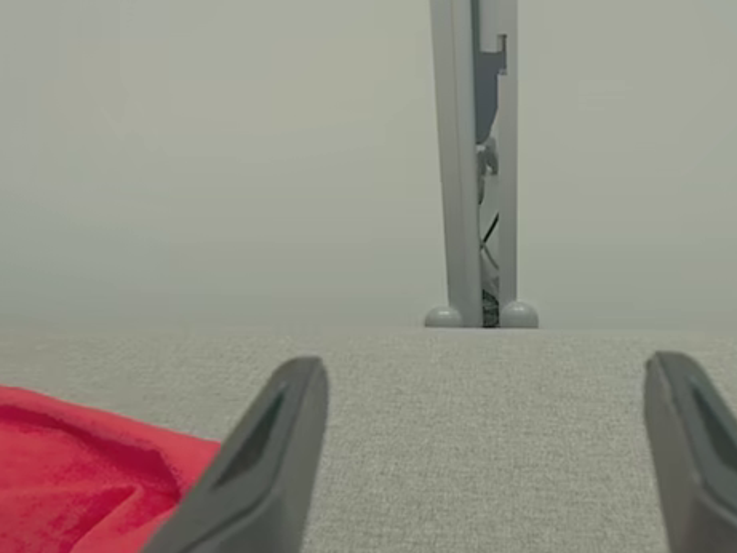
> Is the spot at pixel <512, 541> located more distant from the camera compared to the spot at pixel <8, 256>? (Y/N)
N
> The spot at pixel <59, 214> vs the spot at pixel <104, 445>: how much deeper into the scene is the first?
by 0.566 metres
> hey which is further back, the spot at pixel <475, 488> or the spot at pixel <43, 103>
the spot at pixel <43, 103>
